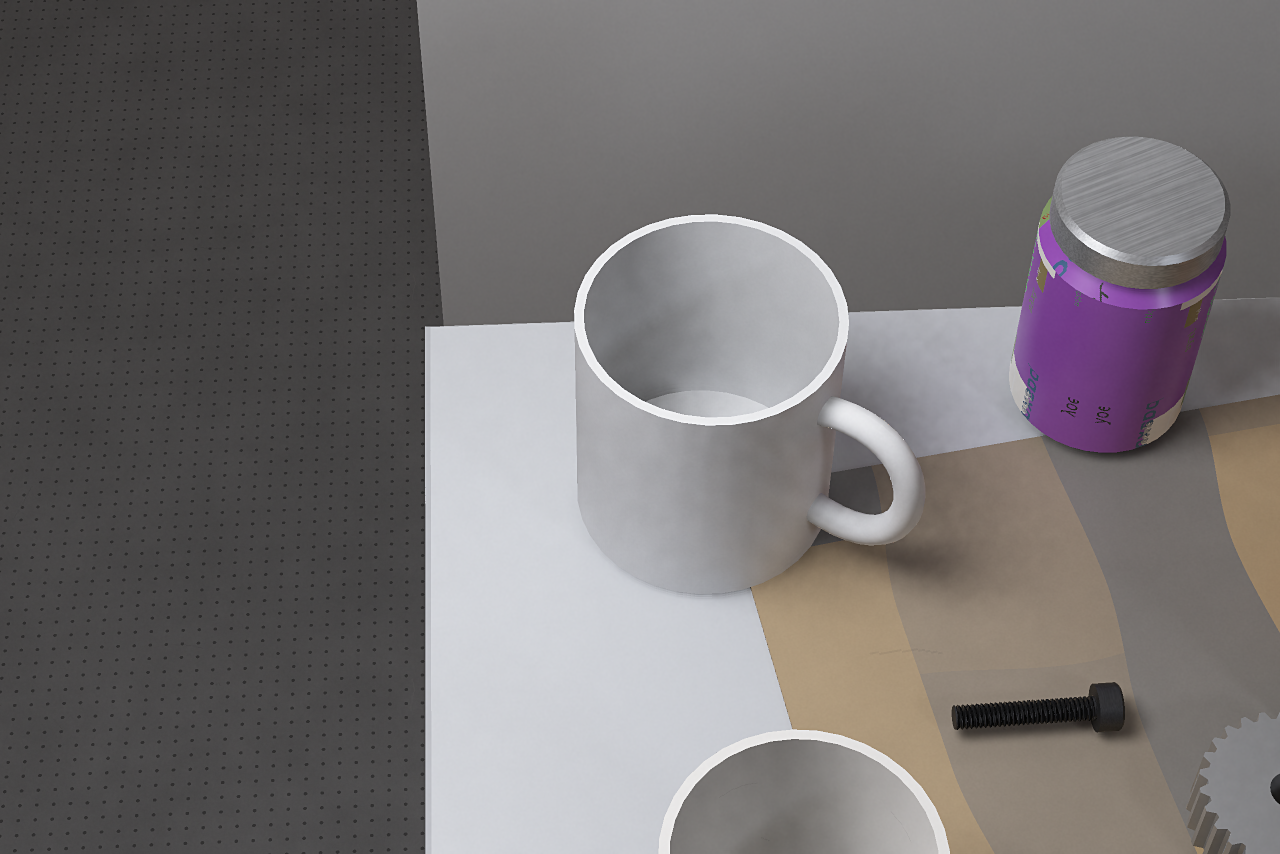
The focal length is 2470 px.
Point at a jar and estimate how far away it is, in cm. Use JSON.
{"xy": [1119, 293], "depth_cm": 77.7}
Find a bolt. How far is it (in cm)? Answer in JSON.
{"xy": [1091, 707], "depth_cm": 77.1}
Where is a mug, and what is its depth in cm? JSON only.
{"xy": [720, 355], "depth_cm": 83.8}
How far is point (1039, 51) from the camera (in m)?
1.18
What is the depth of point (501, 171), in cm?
122.6
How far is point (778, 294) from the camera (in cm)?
80.1
